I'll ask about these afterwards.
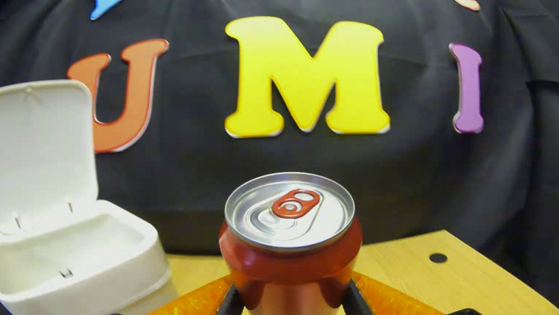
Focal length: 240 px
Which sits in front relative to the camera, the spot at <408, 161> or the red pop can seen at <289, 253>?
The red pop can seen at <289, 253>.

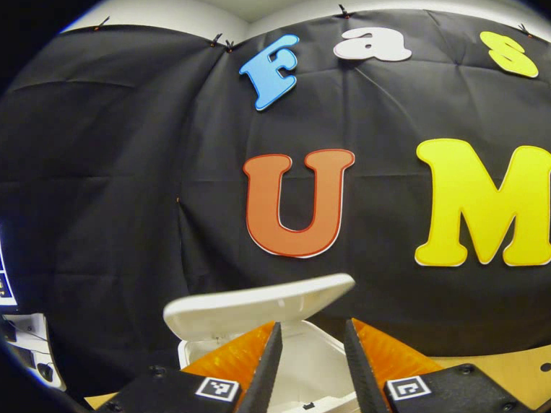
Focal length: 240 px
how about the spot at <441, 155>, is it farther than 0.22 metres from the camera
Yes.

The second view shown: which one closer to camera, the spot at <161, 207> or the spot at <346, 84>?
The spot at <346, 84>.

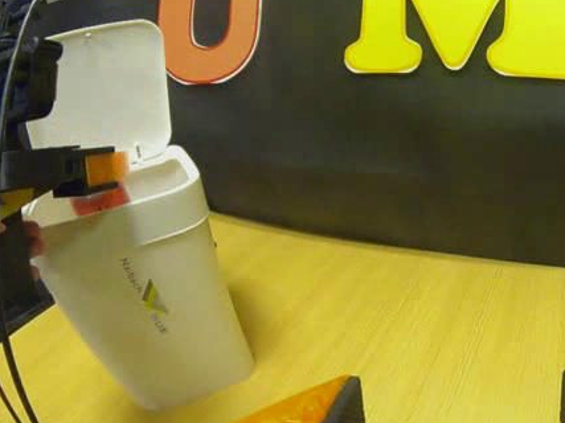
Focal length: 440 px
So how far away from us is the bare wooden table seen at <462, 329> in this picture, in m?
0.500 metres.

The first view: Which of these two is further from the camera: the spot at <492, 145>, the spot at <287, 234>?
The spot at <492, 145>.

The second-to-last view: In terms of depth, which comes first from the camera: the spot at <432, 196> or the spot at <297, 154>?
The spot at <432, 196>.

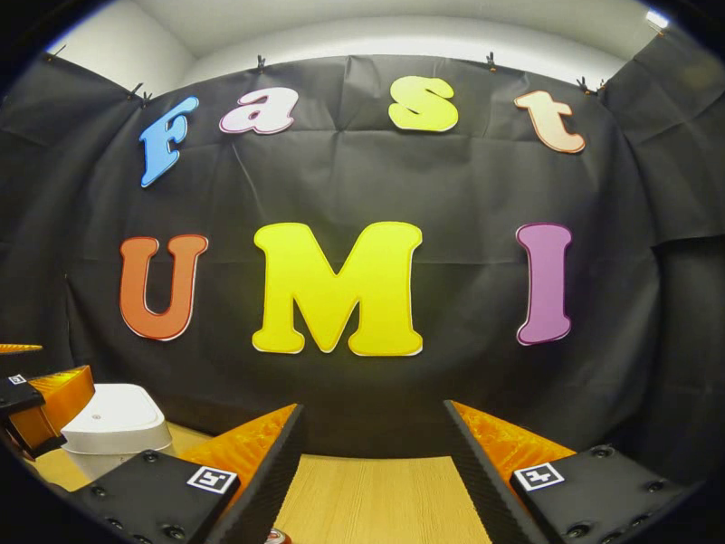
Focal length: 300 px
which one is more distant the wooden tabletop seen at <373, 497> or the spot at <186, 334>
The spot at <186, 334>.

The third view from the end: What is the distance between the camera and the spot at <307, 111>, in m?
0.564 metres.

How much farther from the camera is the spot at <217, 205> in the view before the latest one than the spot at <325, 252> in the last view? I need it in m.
0.323 metres.

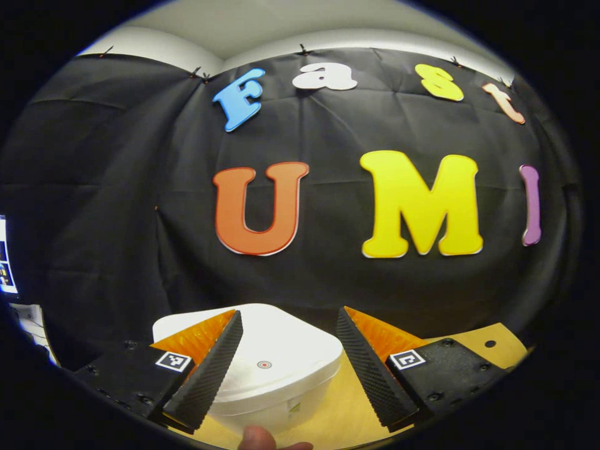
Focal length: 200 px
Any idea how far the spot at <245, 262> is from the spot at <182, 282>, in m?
0.294 metres.

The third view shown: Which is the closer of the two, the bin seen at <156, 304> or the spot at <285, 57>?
The bin seen at <156, 304>.

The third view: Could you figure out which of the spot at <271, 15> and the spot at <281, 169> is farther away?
The spot at <281, 169>.

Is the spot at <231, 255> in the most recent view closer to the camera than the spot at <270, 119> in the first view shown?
No.

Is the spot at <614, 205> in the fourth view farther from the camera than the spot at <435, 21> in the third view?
Yes.

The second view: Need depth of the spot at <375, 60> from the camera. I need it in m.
0.473 metres.

